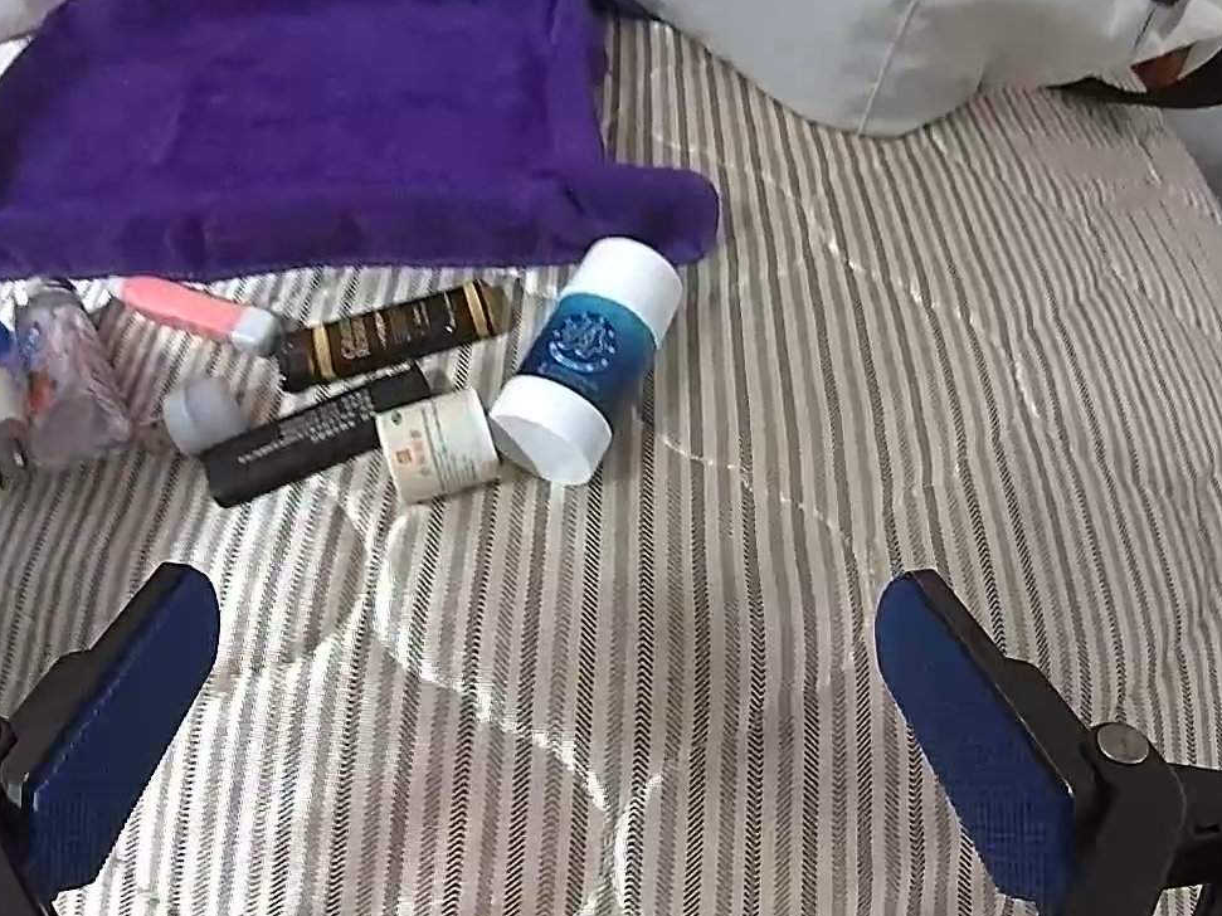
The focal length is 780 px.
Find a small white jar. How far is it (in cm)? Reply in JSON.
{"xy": [436, 452], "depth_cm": 21.8}
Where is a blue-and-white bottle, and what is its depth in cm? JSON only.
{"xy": [593, 357], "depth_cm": 22.5}
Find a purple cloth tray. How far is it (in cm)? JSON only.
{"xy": [307, 112], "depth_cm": 34.5}
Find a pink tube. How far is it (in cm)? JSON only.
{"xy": [200, 311], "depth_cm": 26.8}
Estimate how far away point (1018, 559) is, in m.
0.213
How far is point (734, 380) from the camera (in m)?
0.258
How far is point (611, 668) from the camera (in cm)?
20.0
